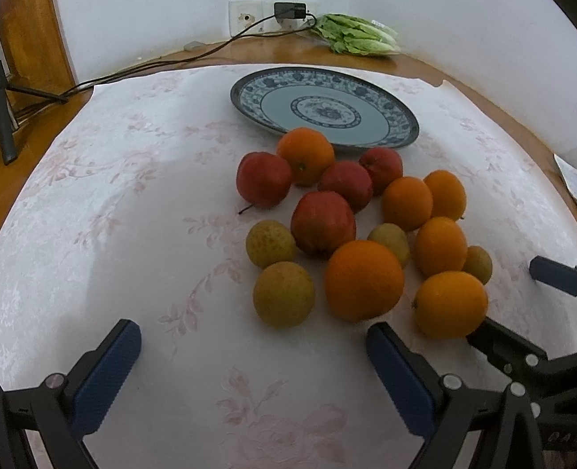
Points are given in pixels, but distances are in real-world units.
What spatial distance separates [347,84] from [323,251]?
9.37 inches

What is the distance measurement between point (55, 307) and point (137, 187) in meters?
0.09

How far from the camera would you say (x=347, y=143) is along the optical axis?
203 millimetres

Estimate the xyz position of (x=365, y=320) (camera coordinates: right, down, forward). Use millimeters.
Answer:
(34, 36, 110)

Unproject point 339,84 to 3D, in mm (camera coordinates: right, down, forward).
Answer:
(63, -170, 275)

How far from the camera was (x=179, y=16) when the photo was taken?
1.188 feet

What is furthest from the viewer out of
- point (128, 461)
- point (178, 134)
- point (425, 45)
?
point (425, 45)

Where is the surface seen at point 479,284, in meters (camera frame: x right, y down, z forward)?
(0.092, 0.022, 0.105)

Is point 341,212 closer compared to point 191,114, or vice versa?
point 341,212

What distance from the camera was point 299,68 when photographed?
10.76 inches

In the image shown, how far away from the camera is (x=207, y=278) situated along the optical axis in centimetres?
12.5

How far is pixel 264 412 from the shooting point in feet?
0.30

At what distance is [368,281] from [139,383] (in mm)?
103

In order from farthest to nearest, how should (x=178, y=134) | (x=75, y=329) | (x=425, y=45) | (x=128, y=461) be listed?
(x=425, y=45) > (x=178, y=134) > (x=75, y=329) > (x=128, y=461)

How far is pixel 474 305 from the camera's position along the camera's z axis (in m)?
0.10

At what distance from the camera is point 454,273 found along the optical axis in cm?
11.1

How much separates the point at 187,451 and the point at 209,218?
0.388 feet

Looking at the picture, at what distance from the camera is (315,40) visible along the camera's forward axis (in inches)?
17.63

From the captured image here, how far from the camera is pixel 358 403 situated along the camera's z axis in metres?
0.10

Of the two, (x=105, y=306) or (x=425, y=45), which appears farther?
(x=425, y=45)

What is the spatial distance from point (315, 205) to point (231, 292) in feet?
0.18

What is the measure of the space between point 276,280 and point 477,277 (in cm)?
11.6
